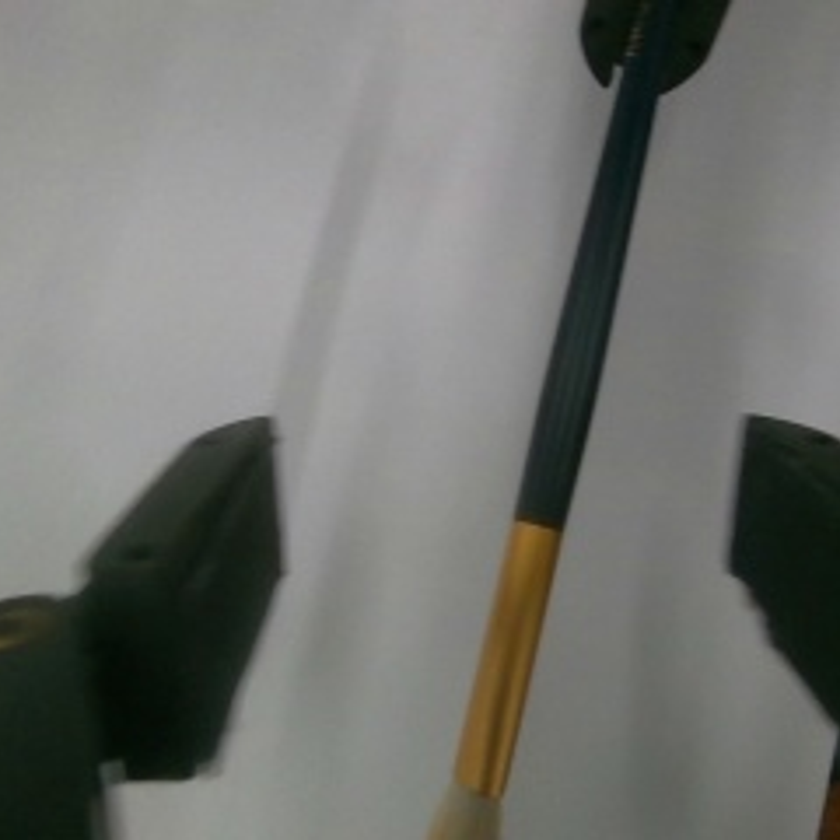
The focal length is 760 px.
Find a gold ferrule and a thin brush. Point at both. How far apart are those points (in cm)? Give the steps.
Gold ferrule: at (512, 631), depth ~ 9.5 cm
Thin brush: at (491, 740), depth ~ 8.9 cm
Difference in the image plane ~ 1.2 cm
Depth difference = 9.5 - 8.9 = 0.6 cm
Total distance = sqrt(difference in the image plane**2 + depth difference**2) = sqrt(1.2**2 + 0.6**2) = 1.3 cm
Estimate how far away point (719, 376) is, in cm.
18.3
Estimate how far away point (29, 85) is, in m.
0.17
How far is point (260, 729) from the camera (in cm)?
15.4
